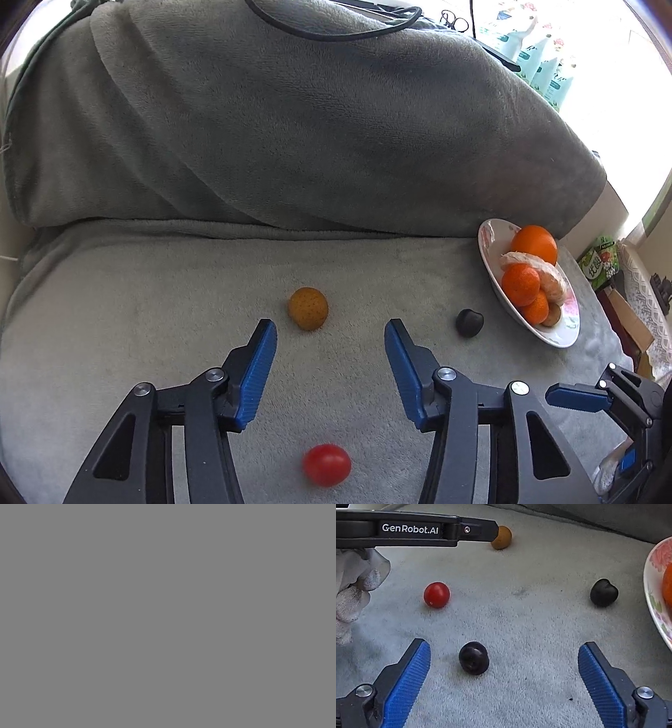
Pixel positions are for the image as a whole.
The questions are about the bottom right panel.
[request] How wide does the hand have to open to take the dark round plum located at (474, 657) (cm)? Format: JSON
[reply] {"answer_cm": 2}
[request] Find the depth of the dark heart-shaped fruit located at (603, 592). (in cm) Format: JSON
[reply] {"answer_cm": 19}
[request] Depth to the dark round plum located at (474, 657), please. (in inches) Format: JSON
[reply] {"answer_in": 6}
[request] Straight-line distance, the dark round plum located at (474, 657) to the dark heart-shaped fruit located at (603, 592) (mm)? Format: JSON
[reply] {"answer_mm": 116}
